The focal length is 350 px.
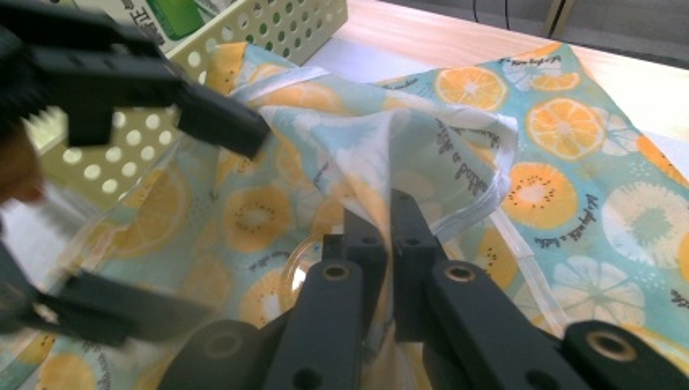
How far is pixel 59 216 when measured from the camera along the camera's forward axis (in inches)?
10.20

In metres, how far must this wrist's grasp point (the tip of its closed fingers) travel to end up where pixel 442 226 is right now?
0.046

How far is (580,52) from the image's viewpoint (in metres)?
0.307

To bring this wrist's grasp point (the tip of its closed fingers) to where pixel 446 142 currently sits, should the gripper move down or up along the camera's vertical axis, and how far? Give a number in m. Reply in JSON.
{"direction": "up", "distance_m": 0.026}

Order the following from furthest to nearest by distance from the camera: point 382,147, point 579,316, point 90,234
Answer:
point 90,234
point 579,316
point 382,147

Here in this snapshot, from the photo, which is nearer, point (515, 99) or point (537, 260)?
point (537, 260)

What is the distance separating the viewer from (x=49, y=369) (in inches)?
7.46

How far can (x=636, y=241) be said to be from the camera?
186mm

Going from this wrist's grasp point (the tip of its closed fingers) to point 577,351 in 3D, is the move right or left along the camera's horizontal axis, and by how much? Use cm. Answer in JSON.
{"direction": "right", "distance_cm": 2.7}

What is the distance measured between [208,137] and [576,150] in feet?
0.712

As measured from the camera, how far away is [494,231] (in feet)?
0.643

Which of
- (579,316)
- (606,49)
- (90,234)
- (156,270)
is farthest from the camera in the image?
(606,49)

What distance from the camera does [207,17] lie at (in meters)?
0.309

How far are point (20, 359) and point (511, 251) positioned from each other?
27.7 centimetres

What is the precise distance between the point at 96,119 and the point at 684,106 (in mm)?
371

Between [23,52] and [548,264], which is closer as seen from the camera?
[23,52]

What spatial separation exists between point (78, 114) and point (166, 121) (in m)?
0.103

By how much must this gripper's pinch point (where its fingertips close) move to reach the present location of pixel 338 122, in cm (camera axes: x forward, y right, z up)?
(1.8, -1.1, 3.3)

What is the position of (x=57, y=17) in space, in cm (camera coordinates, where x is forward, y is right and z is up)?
(12.7, -10.3, 6.4)

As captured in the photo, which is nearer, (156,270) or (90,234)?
(156,270)

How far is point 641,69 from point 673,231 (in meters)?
0.176

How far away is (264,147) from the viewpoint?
16.8 centimetres

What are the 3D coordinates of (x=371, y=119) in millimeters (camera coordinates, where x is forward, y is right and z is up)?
(121, 9, 26)

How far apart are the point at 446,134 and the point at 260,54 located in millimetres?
103

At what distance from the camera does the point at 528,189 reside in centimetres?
21.5

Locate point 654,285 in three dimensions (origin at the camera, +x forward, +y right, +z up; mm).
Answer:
(172, 152, -45)

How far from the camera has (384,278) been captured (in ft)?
0.271
